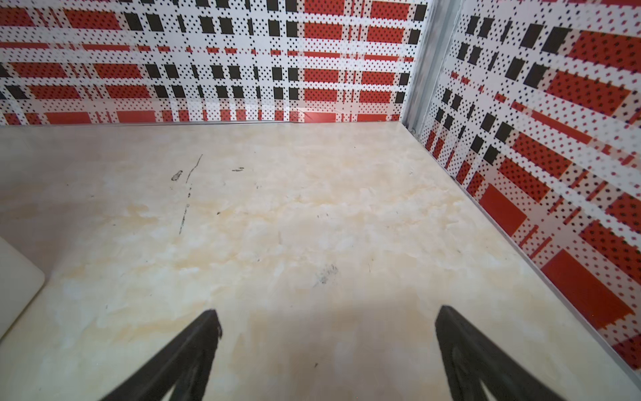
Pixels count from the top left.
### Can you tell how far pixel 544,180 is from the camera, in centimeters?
About 26.4 centimeters

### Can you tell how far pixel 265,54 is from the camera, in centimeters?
About 41.3 centimeters

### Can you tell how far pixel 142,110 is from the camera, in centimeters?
About 44.1 centimeters

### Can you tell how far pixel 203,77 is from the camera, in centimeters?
About 42.3 centimeters

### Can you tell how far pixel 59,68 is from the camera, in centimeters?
About 38.1 centimeters

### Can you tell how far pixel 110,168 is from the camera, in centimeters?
About 30.1 centimeters

